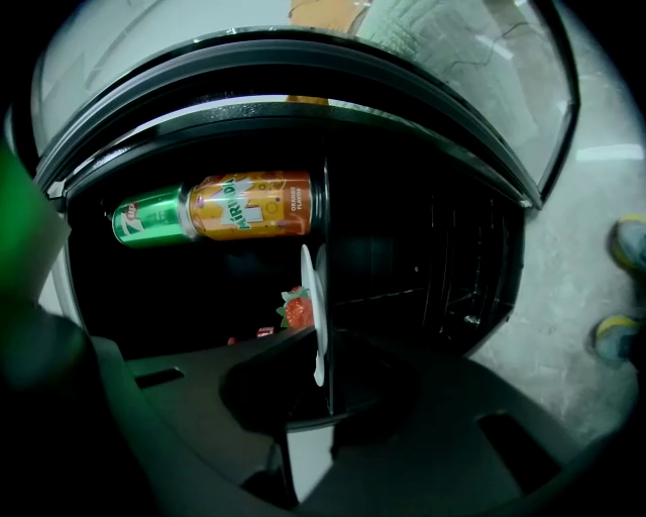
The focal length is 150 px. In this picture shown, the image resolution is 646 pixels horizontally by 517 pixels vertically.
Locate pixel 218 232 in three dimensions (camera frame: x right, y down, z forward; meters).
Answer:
(-0.094, -0.021, 0.120)

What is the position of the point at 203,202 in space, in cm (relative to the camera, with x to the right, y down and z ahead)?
(-10.1, -4.5, 10.5)

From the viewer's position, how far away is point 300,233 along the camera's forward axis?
145 mm

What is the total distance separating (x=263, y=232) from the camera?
13.2 centimetres

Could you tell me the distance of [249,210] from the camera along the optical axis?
115 millimetres

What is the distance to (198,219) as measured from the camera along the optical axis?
0.361 ft

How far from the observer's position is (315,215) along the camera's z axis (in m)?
0.131

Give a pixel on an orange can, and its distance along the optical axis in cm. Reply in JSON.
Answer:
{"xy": [251, 206], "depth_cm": 11.4}

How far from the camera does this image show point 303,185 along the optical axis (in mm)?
121

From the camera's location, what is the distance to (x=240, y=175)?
11.4cm

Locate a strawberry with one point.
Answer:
[295,308]

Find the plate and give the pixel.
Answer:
(319, 303)

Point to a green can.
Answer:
(152, 222)

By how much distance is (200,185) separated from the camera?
107 millimetres
